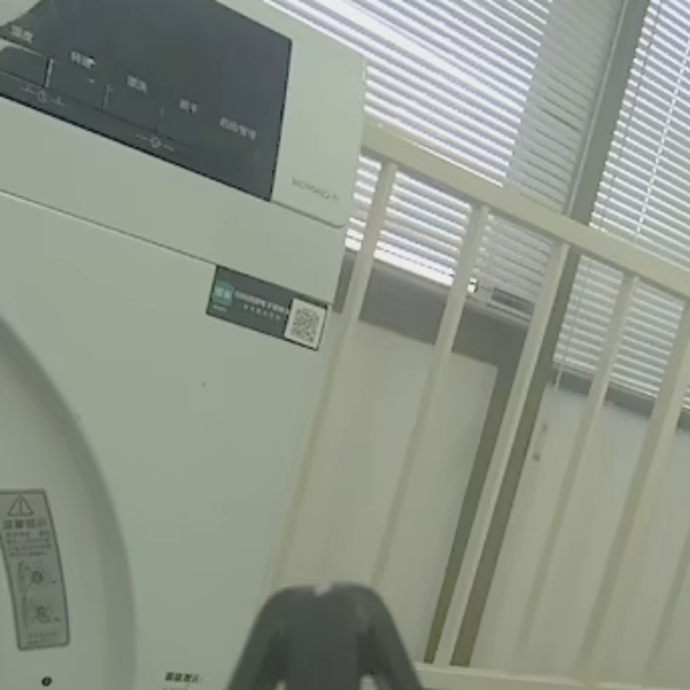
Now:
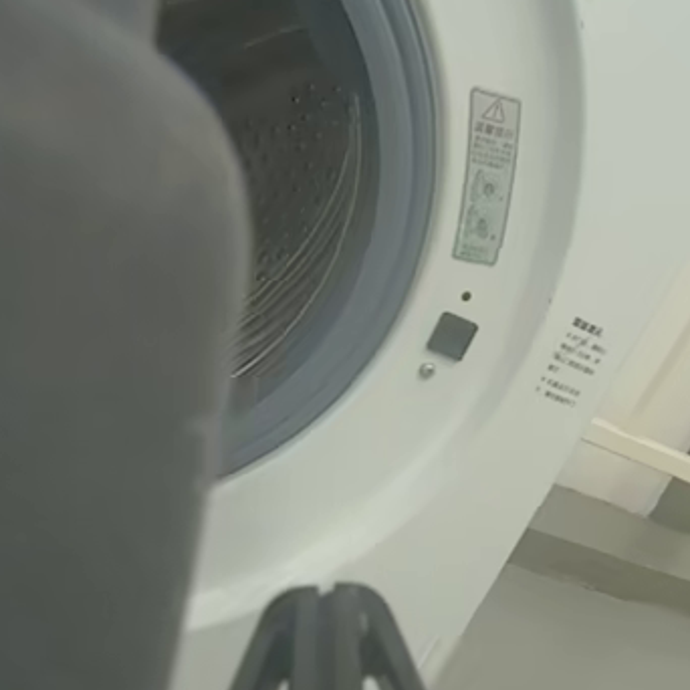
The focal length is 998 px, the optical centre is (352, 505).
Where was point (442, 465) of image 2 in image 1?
out of view
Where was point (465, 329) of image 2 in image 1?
out of view
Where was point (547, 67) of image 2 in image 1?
[61, 454]
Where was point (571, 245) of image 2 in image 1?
[137, 608]
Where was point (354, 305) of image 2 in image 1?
out of view
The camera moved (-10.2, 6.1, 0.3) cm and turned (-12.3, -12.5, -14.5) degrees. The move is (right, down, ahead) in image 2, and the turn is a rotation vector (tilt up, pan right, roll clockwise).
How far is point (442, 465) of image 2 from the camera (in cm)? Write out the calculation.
Match in image 1: out of view, so can't triangulate
Depth ≈ 54.6 cm
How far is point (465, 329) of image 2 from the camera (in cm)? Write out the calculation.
Match in image 1: out of view, so can't triangulate
Depth ≈ 51.9 cm
